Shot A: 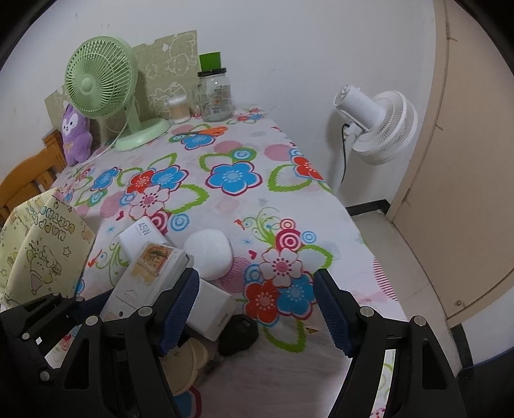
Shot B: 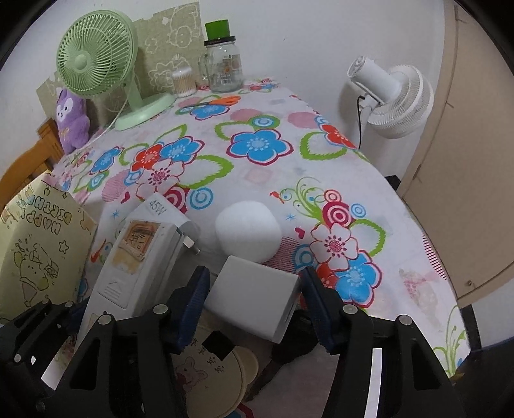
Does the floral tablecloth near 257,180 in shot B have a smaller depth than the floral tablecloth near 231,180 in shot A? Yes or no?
yes
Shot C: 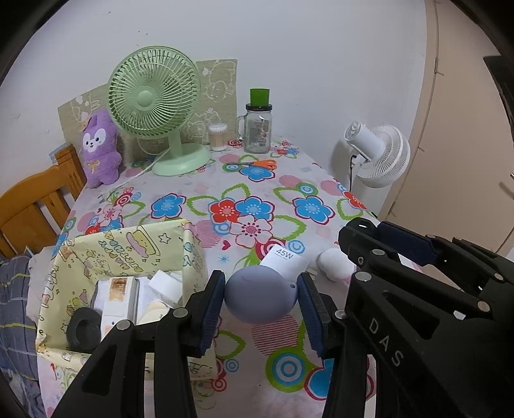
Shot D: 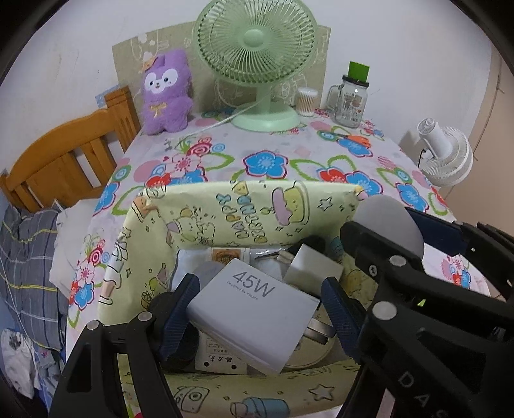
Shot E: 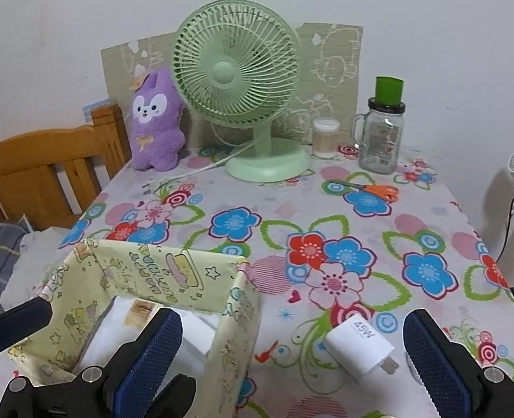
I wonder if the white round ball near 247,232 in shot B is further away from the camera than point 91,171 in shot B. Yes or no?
no
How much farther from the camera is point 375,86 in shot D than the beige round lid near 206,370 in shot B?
363 millimetres
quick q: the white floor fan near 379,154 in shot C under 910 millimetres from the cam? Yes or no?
yes
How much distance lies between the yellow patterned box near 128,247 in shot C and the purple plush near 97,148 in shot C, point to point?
~401 millimetres
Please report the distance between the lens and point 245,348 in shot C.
~193 millimetres
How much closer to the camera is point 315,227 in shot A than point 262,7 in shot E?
131 millimetres
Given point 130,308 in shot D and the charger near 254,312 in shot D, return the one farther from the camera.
point 130,308 in shot D
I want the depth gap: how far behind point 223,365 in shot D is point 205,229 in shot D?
~53 millimetres
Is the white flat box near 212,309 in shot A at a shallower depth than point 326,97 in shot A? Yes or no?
yes
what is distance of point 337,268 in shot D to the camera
~163 millimetres
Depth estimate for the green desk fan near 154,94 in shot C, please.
~273 millimetres
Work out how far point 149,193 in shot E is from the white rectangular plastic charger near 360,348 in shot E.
~459 millimetres
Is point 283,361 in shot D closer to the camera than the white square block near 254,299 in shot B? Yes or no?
yes
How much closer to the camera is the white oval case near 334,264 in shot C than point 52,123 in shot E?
423 millimetres
